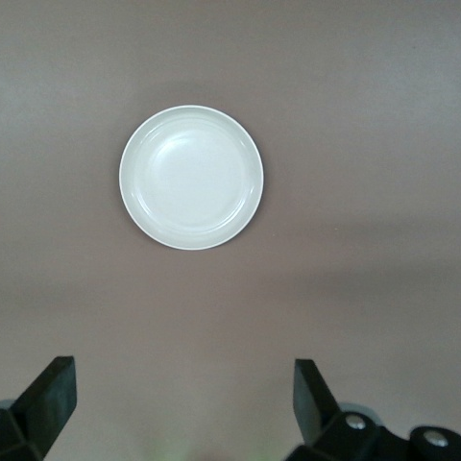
Looking down the gripper's axis, the fingertips are behind the plate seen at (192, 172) by 37.9cm.
Seen from the hand camera, aiming at the plate calls for a shift up.
